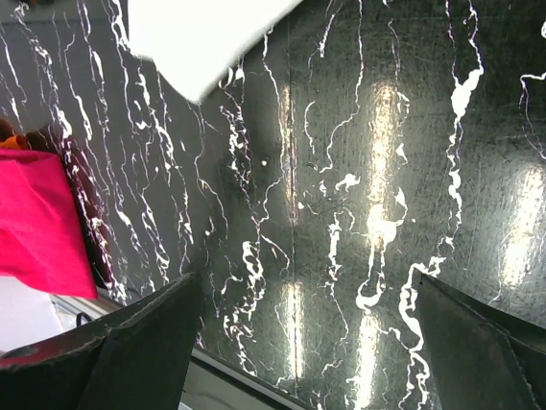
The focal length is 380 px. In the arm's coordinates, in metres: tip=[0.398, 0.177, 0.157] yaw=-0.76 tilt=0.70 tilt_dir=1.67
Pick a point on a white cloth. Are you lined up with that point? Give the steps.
White cloth: at (193, 38)
Where the gripper would land if it went straight down: (420, 186)
Gap right in the picture: about -0.179 m
Gap up in the picture: about 0.096 m
Picture right, in the arm's axes = (cos(yaw), sin(yaw)) = (cos(-0.76), sin(-0.76)) = (0.725, -0.689)
Picture up, in the arm's axes = (-sin(yaw), cos(yaw)) = (0.689, 0.725)
Move = gap right * picture right + gap up * picture up = -0.179 * (0.725, -0.689) + 0.096 * (0.689, 0.725) = (-0.064, 0.193) m
Target = tip + move = (0.398, 0.177) + (-0.064, 0.193) = (0.334, 0.370) m
Distance to move = sqrt((-0.064)^2 + 0.193^2) = 0.203 m
Lined up (within 0.02 m)? 0.203 >= 0.02, so no
